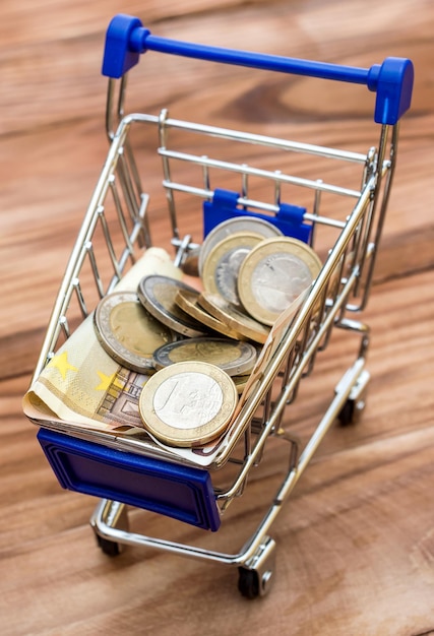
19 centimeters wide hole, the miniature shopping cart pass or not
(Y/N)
Y
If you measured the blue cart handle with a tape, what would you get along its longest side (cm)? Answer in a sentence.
The longest side of the blue cart handle is approximately 8.1 centimeters.
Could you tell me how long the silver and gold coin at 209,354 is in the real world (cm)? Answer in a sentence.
In the real world, the longest dimension of the silver and gold coin at 209,354 is about 2.6 centimeters.
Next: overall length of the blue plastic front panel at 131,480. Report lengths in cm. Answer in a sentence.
Physically, the blue plastic front panel at 131,480 is about 4.6 centimeters in length.
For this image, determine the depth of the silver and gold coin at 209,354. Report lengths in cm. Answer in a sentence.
Measured from the camera, the silver and gold coin at 209,354 is 32.9 centimeters away.
